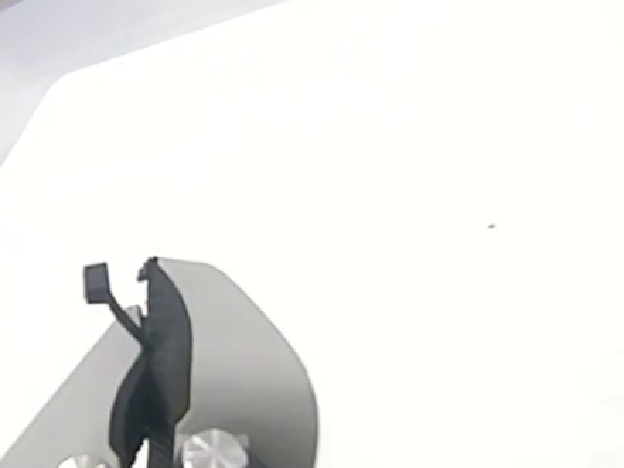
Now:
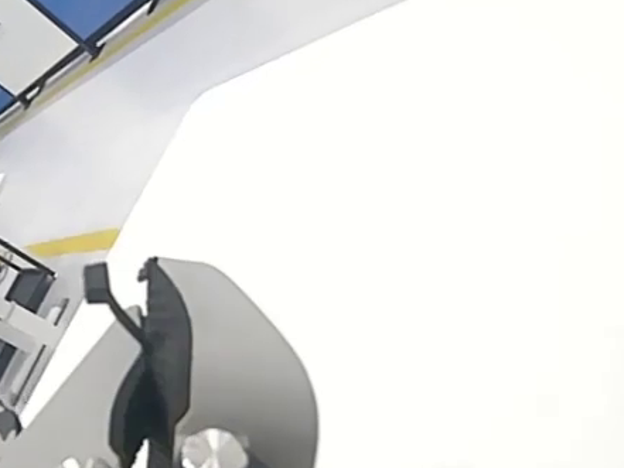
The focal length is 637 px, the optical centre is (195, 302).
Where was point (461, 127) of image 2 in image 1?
[271, 139]
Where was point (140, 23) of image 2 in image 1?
out of view
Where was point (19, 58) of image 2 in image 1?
out of view
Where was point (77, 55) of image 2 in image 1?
out of view
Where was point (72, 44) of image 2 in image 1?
out of view
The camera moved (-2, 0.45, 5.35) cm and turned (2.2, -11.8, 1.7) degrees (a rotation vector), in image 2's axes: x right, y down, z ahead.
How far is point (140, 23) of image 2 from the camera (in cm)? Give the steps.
Match in image 1: out of view, so can't triangulate
Depth by eye ≈ 375.9 cm
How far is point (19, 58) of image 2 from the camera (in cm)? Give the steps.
Match in image 1: out of view, so can't triangulate
Depth by eye ≈ 441.6 cm
